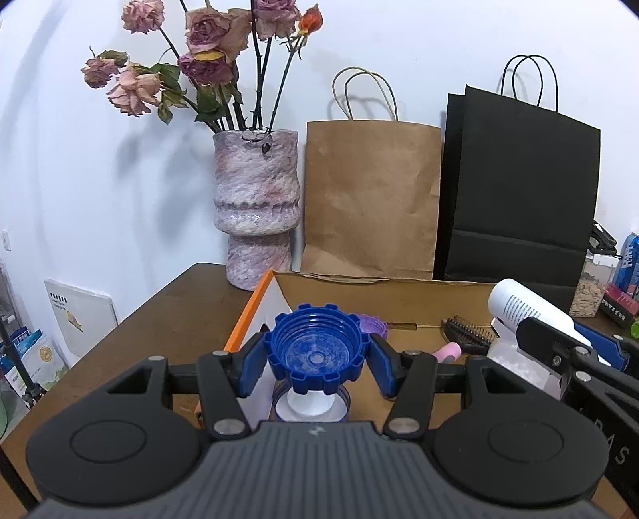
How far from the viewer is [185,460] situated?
4.5cm

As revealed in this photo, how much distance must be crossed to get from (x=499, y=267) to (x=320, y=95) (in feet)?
1.276

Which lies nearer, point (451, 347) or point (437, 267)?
point (451, 347)

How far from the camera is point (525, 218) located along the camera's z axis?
0.345 metres

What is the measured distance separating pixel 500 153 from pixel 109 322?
39.53 inches

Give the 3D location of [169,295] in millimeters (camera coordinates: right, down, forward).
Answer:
(-237, 46, 433)

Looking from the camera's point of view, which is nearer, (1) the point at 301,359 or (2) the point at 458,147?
(1) the point at 301,359

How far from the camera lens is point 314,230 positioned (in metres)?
0.471

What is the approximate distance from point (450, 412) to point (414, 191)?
297mm

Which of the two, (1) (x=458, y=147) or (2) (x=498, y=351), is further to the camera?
(1) (x=458, y=147)

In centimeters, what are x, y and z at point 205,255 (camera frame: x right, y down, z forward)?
(-23.3, -2.2, 58.4)

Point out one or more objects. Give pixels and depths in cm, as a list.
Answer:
- blue jar lid (316, 351): 14.5 cm
- tabletop (160, 311): 38.4 cm
- cardboard box (359, 296): 36.8 cm

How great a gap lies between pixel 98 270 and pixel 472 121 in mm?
912

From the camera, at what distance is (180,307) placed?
40.0 centimetres

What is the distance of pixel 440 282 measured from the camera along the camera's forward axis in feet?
1.158

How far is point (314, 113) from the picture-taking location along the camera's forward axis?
1.474 ft

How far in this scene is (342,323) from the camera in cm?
15.5

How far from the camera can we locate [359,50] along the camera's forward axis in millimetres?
392
